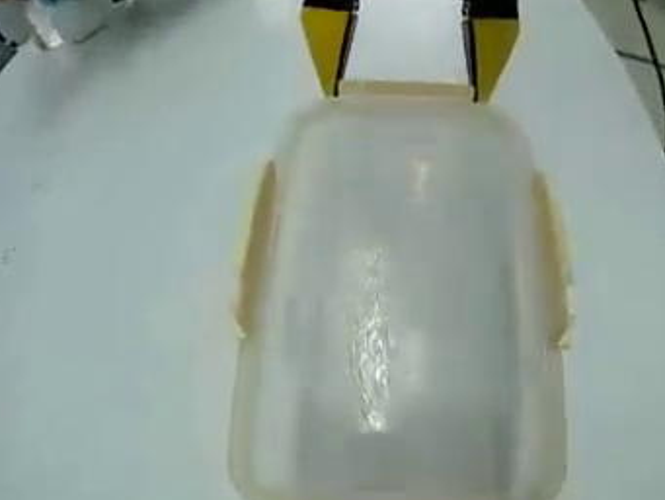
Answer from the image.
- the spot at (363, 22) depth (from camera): 0.392 meters
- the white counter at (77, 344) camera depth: 0.261 meters
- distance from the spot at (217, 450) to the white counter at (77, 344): 0.146 meters
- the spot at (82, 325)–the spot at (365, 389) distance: 0.229 meters
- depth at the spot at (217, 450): 0.205 meters
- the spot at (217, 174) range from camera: 0.307 meters
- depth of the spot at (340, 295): 0.187 meters
